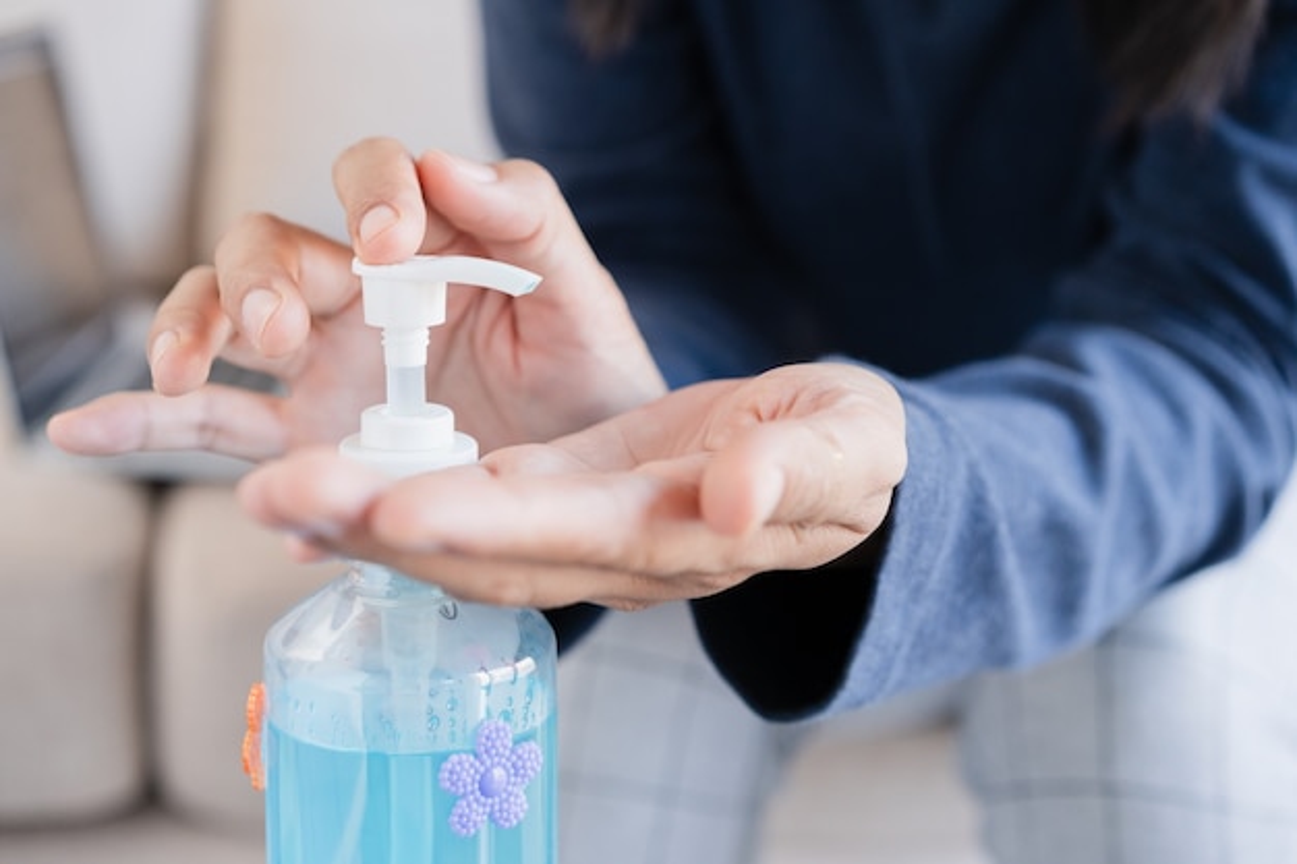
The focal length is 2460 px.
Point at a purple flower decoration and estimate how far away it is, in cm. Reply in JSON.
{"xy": [490, 780], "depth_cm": 58.4}
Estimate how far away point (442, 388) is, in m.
0.713
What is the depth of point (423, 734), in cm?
58.7
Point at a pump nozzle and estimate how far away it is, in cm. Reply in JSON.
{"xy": [407, 357], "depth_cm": 57.5}
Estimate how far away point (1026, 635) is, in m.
0.734
